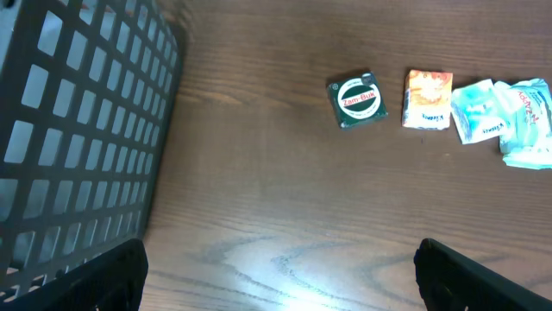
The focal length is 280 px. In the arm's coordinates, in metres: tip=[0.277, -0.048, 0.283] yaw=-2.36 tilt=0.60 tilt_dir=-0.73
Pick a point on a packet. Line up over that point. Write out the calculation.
Packet: at (526, 142)
Where the gripper would land: (286, 212)
Offset right in the image: about 0.295 m
Offset up in the image: about 0.087 m
Image right, in the arm's axes = (cos(yaw), sin(yaw)) = (cos(-2.36), sin(-2.36)) = (-0.710, -0.704)
Image up, in the arm's axes = (-sin(yaw), cos(yaw)) = (0.704, -0.710)
Move = offset right * image right + offset up * image up = 0.295 * (-0.710, -0.704) + 0.087 * (0.704, -0.710) = (-0.148, -0.269) m
Target = tip + move = (0.277, -0.048) + (-0.148, -0.269) = (0.129, -0.317) m
Distance to move = sqrt((-0.148)^2 + (-0.269)^2) = 0.307 m
Lined up already (within 0.02 m)? 0.307 >= 0.02, so no
